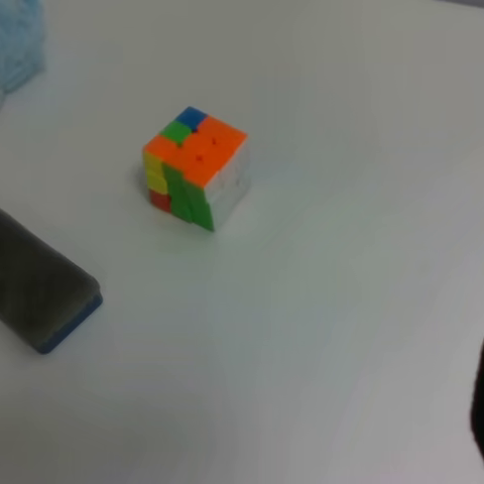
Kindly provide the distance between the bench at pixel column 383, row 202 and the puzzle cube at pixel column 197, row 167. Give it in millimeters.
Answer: 147 millimeters
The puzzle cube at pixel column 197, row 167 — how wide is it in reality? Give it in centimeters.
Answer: 8.2 centimeters
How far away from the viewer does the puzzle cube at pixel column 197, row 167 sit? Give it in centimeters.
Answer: 42.1 centimeters
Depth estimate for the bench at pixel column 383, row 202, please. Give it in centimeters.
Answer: 47.1 centimeters
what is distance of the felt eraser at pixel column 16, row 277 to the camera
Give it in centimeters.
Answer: 41.5 centimeters
